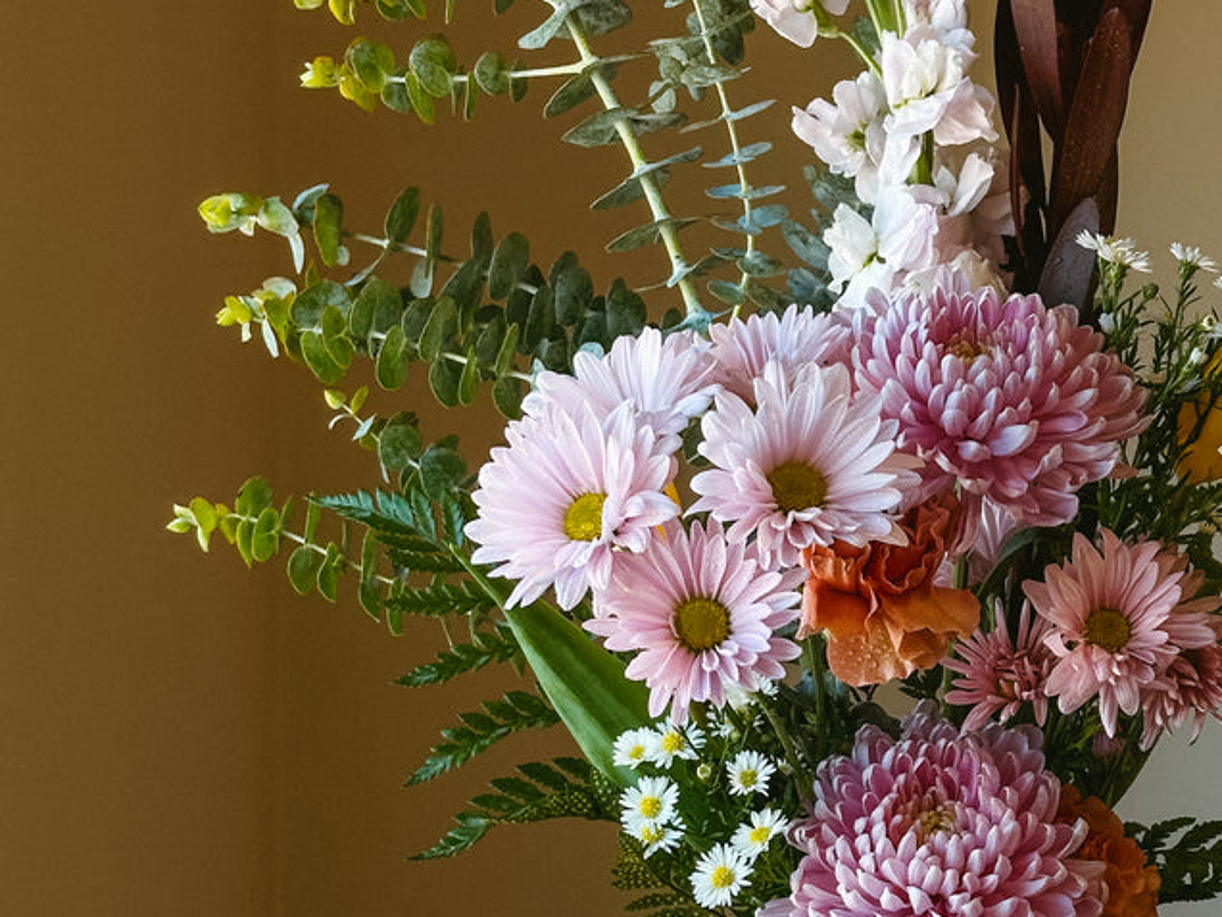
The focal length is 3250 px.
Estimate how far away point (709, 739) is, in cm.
91.2
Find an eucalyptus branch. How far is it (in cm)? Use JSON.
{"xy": [590, 70], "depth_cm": 94.3}
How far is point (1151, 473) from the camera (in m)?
0.928
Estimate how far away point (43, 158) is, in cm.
114.6
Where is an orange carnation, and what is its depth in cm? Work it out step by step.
Pixel: (888, 598)
Edges: (829, 662), (957, 508)
Size in pixels = sqrt((957 - 829)^2 + (662 - 508)^2) = 200 px
Actual size: about 5.2 cm
Depth = focal length * actual size / size in pixels = 3250 * 5.2 / 200 = 84.5 cm
